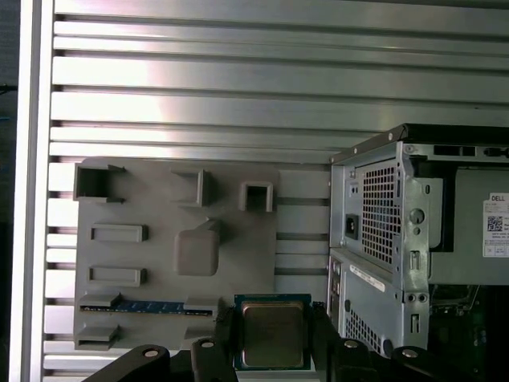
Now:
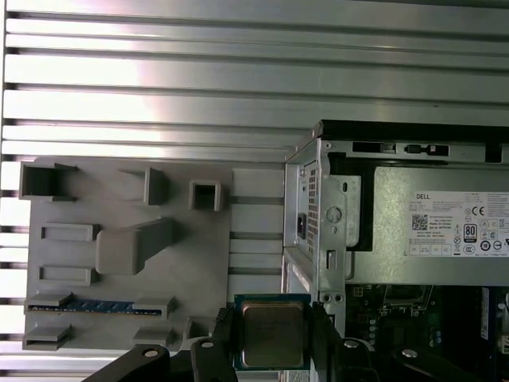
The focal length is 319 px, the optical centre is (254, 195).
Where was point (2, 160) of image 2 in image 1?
[49, 162]
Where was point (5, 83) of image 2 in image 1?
[52, 85]
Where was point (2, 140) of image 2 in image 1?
[50, 141]
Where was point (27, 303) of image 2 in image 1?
[79, 304]
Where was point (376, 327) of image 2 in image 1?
hidden
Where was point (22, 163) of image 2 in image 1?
[76, 164]
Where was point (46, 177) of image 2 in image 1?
[94, 178]
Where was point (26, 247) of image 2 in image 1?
[73, 248]
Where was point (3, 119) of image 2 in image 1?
[51, 120]
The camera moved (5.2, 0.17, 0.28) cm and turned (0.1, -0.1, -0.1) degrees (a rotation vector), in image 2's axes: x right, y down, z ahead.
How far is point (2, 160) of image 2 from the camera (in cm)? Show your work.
Same point in image 1: (49, 162)
Lens distortion: small
Corrected for the turn = (49, 162) rotated by (-0.1, 0.1, 0.1) degrees = (50, 162)
Disparity in x = 50 - 2 = 48 px
Pixels from centre = 50 - 254 = -204 px
Depth = (focal length × move right - pixels from centre × move ahead) / disparity = (319 × 5.2 - (-204) × 0.28) / 48 = (1658.8 - (-57.12)) / 48 = 1715.92 / 48 = 35.7 cm
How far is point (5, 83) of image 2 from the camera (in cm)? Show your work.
Same point in image 1: (52, 85)
Lens distortion: small
Corrected for the turn = (52, 85) rotated by (-0.1, 0.1, 0.1) degrees = (53, 85)
Disparity in x = 53 - 5 = 48 px
Pixels from centre = 53 - 254 = -201 px
Depth = (focal length × move right - pixels from centre × move ahead) / disparity = (319 × 5.2 - (-201) × 0.28) / 48 = (1658.8 - (-56.28)) / 48 = 1715.08 / 48 = 35.7 cm
